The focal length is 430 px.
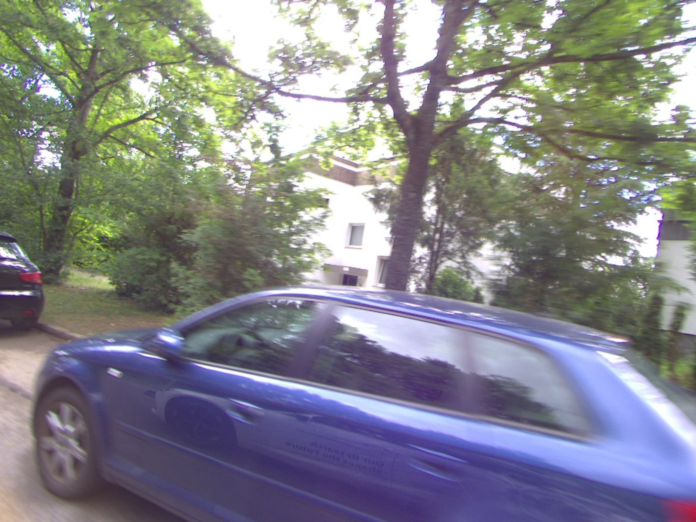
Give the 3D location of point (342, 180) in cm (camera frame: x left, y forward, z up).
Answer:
(26, 2106, 376)

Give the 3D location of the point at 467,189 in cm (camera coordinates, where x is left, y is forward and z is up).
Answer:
(-293, 1035, 167)

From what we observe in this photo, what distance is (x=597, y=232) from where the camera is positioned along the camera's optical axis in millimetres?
4013

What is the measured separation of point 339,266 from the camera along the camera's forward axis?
19.5 meters

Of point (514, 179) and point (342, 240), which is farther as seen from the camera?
point (342, 240)

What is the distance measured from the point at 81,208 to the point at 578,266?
1100cm

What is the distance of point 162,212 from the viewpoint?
876cm

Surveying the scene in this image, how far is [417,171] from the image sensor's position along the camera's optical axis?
19.8 ft

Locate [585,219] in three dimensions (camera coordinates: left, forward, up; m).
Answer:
(-2.36, 4.13, 0.39)

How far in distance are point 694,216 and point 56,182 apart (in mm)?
12853

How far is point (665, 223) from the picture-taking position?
48.1ft

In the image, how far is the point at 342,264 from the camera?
69.7 feet

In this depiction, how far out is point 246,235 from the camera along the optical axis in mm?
6454

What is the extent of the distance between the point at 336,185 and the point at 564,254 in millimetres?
17412

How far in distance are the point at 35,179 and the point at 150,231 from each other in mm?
2951

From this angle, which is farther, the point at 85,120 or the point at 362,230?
the point at 362,230

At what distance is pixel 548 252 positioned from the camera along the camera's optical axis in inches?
152

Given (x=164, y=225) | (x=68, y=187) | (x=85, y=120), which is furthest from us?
(x=85, y=120)

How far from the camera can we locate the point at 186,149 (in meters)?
8.98

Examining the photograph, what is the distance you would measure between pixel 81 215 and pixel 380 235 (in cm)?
1153

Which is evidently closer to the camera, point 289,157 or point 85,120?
point 289,157

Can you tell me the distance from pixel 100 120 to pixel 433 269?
9.36 m

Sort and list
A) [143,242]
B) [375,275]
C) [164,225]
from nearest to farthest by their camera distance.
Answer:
[164,225] < [143,242] < [375,275]
